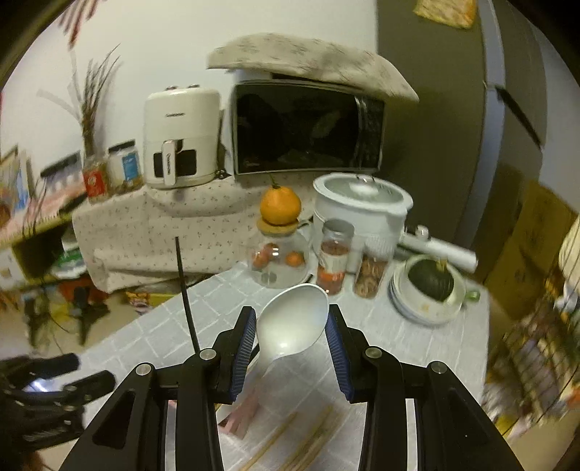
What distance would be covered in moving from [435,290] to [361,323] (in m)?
0.153

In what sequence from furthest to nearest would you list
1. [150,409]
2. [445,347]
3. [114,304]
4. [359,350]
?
[114,304]
[445,347]
[359,350]
[150,409]

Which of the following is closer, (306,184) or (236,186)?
(236,186)

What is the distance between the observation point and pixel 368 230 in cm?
41.9

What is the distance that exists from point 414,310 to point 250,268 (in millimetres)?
354

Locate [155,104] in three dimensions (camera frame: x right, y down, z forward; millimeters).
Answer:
(-359, -398, 410)

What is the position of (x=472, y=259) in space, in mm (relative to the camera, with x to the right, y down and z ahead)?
(419, 10, 391)

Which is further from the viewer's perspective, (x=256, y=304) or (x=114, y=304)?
(x=114, y=304)

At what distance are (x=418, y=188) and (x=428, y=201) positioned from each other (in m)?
0.067

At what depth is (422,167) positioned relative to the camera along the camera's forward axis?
2.149 feet

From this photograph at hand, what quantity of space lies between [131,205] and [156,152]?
16.9 cm

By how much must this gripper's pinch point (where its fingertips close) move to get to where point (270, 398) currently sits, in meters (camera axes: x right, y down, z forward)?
(-0.031, 0.171, 0.146)

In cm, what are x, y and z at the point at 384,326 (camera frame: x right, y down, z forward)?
(17.6, 13.7, 38.4)

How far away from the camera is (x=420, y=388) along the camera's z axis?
0.204 ft

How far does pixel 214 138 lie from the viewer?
557 mm

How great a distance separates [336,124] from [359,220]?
31.0 centimetres

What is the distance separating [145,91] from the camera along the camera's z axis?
1.711ft

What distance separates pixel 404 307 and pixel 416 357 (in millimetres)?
103

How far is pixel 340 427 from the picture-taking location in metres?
0.236

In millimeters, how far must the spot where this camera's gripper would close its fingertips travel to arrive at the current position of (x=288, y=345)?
20

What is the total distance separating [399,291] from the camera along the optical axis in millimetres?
405

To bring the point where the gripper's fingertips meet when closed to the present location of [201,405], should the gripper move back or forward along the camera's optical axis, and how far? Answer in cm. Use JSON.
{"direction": "back", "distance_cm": 7.7}

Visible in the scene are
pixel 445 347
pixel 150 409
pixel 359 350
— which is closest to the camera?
pixel 150 409

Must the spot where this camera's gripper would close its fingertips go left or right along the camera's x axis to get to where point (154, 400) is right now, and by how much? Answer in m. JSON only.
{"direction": "left", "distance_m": 0.048}

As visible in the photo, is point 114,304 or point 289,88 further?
point 114,304

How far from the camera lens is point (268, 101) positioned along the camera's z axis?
44.8 cm

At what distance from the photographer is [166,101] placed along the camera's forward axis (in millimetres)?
411
